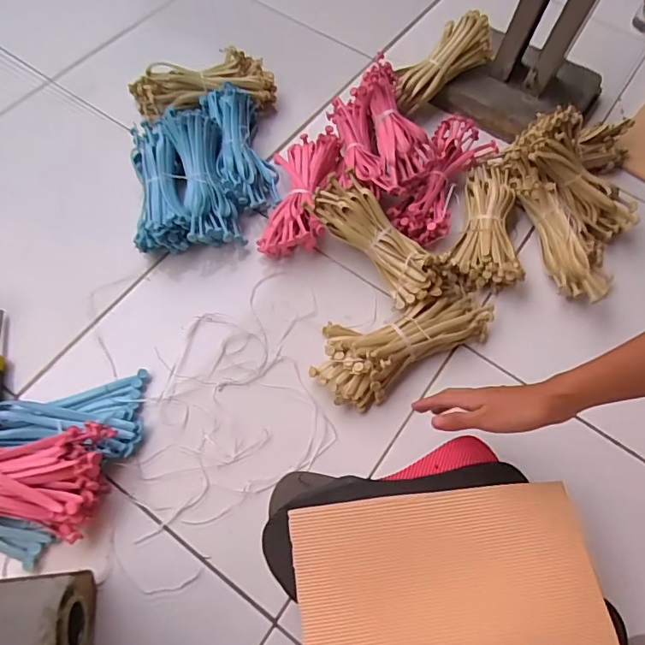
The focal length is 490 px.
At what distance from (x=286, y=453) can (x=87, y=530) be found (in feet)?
0.75

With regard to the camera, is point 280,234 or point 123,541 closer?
point 123,541

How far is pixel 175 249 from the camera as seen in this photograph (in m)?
0.67

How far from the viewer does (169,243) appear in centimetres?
65.2

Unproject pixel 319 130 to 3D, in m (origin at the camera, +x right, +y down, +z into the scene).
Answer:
(-0.005, -0.291, 0.741)

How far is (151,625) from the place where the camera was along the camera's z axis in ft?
1.64

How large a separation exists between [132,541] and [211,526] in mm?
85

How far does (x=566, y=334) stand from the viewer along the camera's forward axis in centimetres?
64.9

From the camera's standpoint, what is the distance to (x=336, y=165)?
74.0cm

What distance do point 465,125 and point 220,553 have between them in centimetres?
67.2

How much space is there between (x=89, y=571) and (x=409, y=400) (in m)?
0.40

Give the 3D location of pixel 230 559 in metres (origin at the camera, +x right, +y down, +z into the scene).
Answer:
(-0.100, 0.257, 0.532)

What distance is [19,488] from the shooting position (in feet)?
1.62

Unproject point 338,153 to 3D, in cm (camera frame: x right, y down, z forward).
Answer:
(2.4, -25.7, 74.5)

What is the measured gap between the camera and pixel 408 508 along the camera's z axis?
458mm

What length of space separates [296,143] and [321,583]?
23.70 inches

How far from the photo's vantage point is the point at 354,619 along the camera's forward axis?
0.42 m

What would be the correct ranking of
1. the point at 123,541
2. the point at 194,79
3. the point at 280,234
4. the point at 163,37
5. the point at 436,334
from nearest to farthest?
the point at 123,541 < the point at 436,334 < the point at 280,234 < the point at 194,79 < the point at 163,37

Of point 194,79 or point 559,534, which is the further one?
point 194,79

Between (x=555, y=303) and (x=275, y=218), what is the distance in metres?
0.40

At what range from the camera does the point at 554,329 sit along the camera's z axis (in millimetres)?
653

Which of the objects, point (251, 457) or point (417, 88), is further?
point (417, 88)

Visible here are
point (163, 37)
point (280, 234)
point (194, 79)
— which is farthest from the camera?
point (163, 37)
